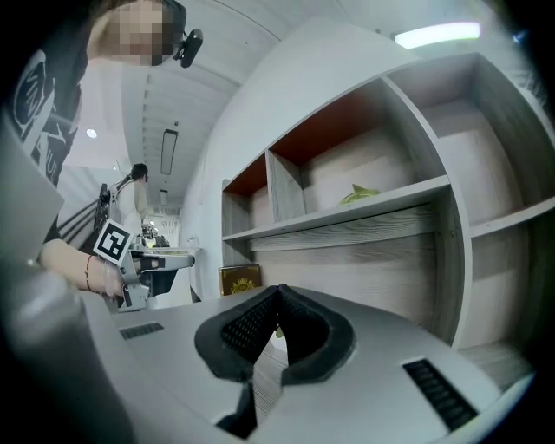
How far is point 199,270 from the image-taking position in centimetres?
134.1

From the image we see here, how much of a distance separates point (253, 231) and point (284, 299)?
0.840 ft

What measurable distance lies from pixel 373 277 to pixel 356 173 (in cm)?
24.6

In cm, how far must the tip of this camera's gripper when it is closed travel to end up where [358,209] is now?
15.8

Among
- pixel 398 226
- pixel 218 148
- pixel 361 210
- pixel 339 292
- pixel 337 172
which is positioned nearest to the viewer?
pixel 361 210

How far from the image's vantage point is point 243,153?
737mm

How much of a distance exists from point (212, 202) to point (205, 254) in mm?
518

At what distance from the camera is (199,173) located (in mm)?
1780

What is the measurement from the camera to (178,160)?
2157mm

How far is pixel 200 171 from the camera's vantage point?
1713 millimetres

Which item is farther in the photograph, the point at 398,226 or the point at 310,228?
the point at 310,228

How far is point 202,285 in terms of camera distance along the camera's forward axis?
1227 millimetres

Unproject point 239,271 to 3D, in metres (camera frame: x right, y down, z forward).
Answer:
(-0.145, 0.191, 0.457)

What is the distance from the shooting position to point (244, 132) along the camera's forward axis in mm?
774

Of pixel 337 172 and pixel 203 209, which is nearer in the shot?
pixel 337 172

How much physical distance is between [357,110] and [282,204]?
276 millimetres

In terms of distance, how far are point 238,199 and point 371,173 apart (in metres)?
0.51

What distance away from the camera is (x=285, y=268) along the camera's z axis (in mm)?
420

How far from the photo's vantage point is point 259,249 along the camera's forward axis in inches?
20.07

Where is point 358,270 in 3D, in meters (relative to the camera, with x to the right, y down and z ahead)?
(0.183, 0.114, 0.264)

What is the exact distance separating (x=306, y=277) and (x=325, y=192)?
249 millimetres

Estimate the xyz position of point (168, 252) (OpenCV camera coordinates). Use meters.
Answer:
(-0.805, 0.236, 0.776)

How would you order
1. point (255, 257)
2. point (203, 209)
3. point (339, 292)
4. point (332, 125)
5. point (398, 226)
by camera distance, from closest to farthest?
1. point (398, 226)
2. point (332, 125)
3. point (339, 292)
4. point (255, 257)
5. point (203, 209)

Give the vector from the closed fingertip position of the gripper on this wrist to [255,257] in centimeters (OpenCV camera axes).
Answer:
(-9.3, 10.6, 43.3)

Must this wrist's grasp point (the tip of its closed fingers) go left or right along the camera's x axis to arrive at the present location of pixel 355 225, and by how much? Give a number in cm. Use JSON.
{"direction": "right", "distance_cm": 17.4}

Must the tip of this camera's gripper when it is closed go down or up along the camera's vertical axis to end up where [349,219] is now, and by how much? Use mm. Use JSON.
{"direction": "up", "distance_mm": 54}
